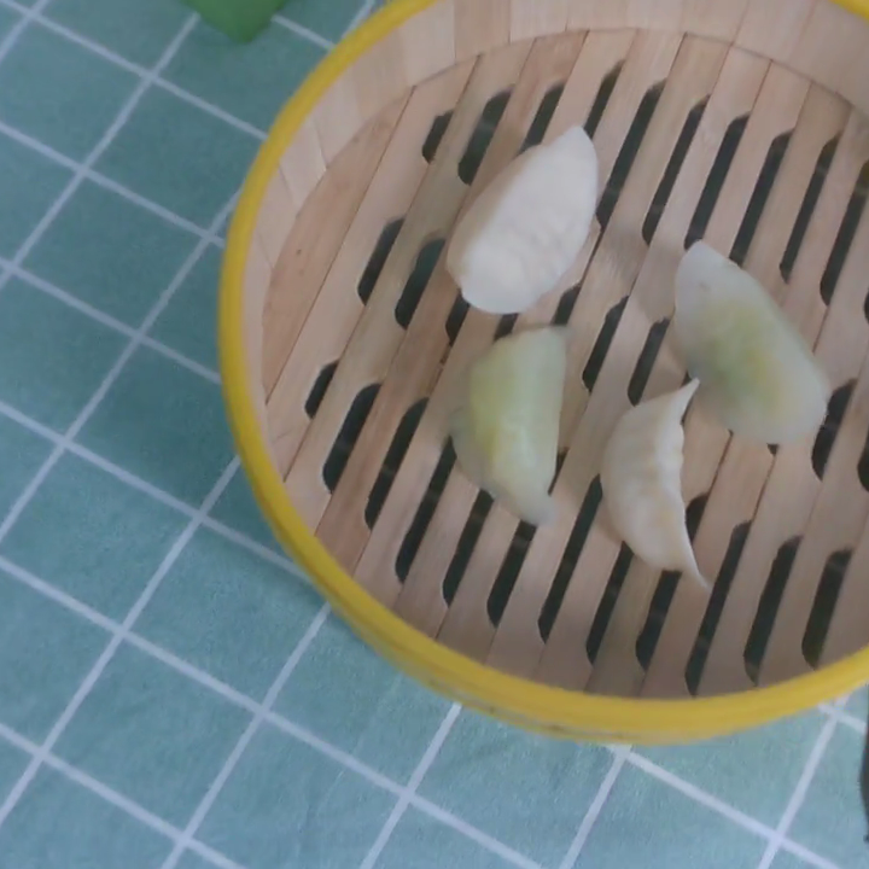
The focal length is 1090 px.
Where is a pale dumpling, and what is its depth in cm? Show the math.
Pixel: (520, 233)
Edge pixels: (469, 301), (593, 147)
Size in the image = sqrt((593 - 469)**2 + (301 - 147)**2) = 198 px
True size ~ 5.7 cm
Distance from the camera = focal length * true size / size in the image = 1090 * 5.7 / 198 = 31.4 cm
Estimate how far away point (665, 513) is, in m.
0.281
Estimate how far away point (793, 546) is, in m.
0.303
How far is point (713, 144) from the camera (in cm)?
33.2
